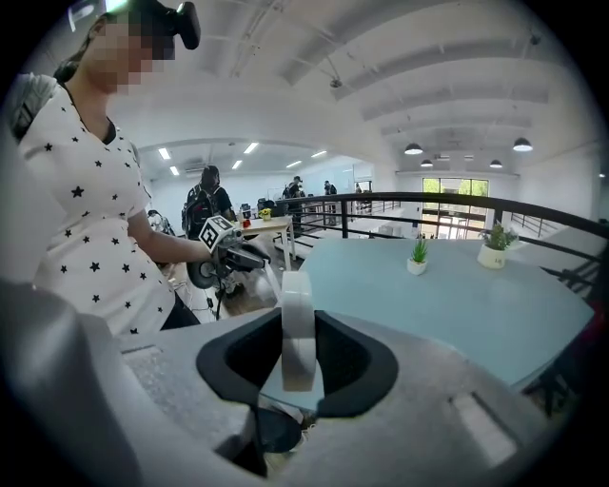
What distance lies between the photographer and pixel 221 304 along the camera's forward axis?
4.894 ft

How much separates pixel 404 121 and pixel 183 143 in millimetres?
5754

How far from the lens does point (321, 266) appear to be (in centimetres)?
56.5

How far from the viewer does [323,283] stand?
453 mm

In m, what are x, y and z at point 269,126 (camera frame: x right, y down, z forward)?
(-0.604, -2.222, 2.331)

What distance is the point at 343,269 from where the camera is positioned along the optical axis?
0.520m

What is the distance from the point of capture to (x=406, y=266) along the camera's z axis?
465 mm

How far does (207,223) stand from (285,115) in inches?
129.91

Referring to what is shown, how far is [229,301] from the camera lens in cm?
154.6

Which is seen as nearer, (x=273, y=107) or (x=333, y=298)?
(x=333, y=298)

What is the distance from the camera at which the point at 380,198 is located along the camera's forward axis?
1.205 metres

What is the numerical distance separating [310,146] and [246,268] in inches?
138.92

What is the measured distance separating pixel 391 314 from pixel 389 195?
3.817 feet

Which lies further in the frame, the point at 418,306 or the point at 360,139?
the point at 360,139

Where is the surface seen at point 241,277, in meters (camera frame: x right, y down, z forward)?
(-0.924, 0.570, 2.100)

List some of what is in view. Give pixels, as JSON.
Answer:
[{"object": "white round tape measure case", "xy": [298, 334]}]

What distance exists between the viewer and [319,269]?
54.5 centimetres

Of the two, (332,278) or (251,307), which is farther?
(251,307)
